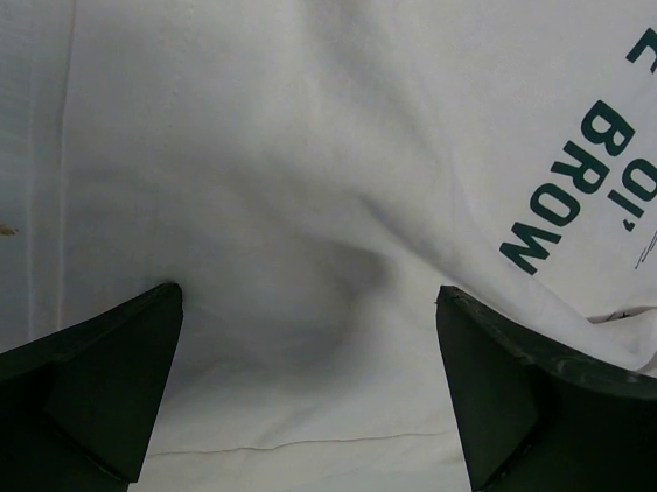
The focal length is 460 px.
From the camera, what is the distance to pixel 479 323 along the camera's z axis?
0.108 metres

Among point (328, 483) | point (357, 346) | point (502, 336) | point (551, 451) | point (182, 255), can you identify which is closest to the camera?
point (551, 451)

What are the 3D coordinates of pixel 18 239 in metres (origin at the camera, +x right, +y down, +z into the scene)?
(-0.087, -0.002, 0.126)

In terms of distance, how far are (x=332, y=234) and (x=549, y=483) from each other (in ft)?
0.334

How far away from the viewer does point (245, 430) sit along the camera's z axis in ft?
0.626

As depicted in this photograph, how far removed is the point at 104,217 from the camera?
13.1 cm

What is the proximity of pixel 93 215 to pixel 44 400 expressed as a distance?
0.065 metres

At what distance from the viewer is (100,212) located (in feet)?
0.428

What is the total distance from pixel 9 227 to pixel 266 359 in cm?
9.6

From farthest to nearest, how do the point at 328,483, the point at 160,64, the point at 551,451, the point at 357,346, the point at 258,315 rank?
the point at 328,483
the point at 357,346
the point at 258,315
the point at 160,64
the point at 551,451

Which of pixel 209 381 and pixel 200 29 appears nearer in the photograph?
pixel 200 29

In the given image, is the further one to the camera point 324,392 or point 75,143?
point 324,392

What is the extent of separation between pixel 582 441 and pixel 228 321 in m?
0.122

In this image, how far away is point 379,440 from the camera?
0.225m

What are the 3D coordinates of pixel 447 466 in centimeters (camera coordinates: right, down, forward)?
(6.7, 12.5, 25.8)

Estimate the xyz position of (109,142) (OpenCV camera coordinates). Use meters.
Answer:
(-0.059, -0.028, 0.123)

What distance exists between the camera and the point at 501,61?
151mm

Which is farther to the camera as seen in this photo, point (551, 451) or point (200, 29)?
point (200, 29)

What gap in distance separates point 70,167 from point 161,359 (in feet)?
0.195

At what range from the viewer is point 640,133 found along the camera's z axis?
7.39 inches

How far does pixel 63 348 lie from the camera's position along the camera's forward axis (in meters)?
0.091

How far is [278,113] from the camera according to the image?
134 mm

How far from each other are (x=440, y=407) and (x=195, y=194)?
16.4 cm
